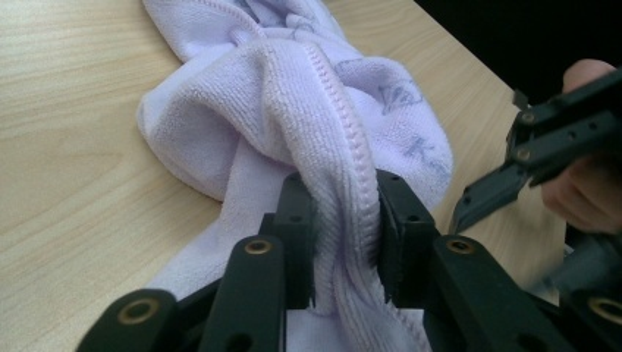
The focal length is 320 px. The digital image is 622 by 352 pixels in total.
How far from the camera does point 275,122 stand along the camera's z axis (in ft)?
0.31

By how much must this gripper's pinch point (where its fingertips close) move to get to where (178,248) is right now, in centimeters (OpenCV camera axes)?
(-6.5, 2.3, 1.9)

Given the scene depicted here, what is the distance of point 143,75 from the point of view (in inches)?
6.73

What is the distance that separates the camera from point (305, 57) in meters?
0.10

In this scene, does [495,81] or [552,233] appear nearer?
[552,233]

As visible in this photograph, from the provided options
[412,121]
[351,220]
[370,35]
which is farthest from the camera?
[370,35]

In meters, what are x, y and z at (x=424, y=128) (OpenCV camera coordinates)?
(0.043, -0.018, 0.121)

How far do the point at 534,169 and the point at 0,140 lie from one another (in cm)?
22.7

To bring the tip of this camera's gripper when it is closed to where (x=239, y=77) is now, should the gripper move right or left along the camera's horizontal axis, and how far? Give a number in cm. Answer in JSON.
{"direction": "left", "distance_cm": 3.2}

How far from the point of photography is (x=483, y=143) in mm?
297

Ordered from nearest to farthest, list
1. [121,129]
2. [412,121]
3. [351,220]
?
[351,220]
[412,121]
[121,129]

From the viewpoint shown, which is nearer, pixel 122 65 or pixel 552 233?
pixel 122 65

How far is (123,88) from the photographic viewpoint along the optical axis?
0.16 m

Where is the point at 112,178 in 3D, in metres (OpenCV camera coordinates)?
(-0.086, 0.001, 0.136)

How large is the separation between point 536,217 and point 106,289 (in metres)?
0.31

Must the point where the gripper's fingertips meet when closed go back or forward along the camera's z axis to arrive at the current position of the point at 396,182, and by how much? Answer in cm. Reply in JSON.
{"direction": "back", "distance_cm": 2.0}

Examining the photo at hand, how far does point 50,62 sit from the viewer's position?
152 mm

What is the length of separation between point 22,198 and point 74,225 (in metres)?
0.02

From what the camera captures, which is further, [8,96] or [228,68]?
[8,96]

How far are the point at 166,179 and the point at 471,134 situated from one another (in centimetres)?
26.6

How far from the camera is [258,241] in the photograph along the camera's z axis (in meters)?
0.07

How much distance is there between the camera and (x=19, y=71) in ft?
0.47

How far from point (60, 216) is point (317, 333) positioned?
0.345 feet

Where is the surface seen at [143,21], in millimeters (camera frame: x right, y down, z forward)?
(-102, -94, 192)

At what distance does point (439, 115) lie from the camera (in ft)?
0.95

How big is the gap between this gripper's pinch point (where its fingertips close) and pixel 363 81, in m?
0.06

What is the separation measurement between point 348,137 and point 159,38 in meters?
0.16
